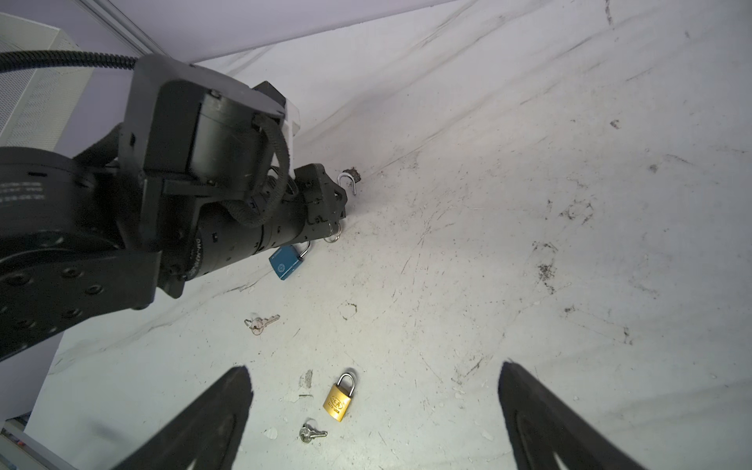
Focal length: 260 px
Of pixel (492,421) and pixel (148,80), pixel (148,80) is higher.
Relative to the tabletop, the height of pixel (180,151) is 226 mm.
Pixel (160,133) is 236 mm above the tabletop.
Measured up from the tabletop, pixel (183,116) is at 234 mm.
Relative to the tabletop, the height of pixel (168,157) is 228 mm.
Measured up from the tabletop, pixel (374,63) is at 0 mm.
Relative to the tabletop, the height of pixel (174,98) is 241 mm.
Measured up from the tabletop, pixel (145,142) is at 237 mm.
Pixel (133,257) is 221 mm above the tabletop.
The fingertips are 203 mm off the tabletop.
